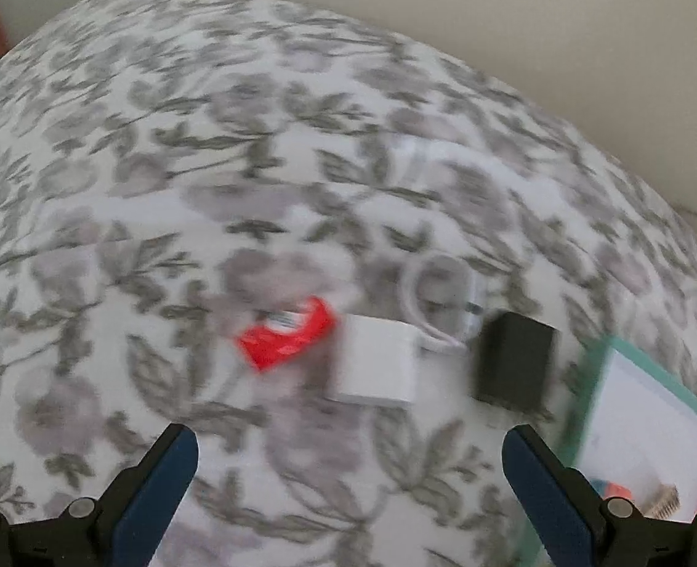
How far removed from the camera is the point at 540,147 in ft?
1.034

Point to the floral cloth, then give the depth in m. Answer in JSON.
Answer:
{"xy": [103, 207], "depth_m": 0.232}

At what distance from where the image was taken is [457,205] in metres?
0.269

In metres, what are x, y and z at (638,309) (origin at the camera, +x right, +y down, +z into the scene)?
(0.247, 0.015, 0.254)

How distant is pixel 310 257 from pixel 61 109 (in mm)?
324

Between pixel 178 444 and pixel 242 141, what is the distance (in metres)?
0.241

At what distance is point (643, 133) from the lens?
1.048 ft

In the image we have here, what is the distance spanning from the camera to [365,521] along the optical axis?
17.8 centimetres

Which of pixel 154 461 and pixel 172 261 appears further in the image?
pixel 172 261

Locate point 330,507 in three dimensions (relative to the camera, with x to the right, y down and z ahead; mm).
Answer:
(-10, 120, 179)

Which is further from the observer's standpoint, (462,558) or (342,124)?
(342,124)

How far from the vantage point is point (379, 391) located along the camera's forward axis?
18.3cm

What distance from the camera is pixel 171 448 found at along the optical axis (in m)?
0.086

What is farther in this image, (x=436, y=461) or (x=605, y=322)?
(x=605, y=322)

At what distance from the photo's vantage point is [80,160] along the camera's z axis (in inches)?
9.92

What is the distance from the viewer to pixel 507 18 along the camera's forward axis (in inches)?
12.36

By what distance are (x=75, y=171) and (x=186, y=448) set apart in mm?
278

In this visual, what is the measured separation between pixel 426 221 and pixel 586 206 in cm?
17.2
